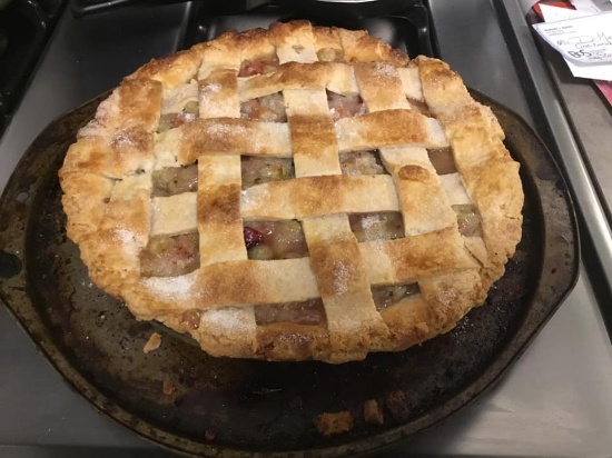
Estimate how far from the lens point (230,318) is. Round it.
42cm
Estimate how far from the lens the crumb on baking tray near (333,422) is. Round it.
43cm
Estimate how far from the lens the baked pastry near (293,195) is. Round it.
45cm
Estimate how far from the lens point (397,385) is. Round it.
44cm
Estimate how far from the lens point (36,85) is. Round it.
62cm
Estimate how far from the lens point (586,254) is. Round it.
52cm
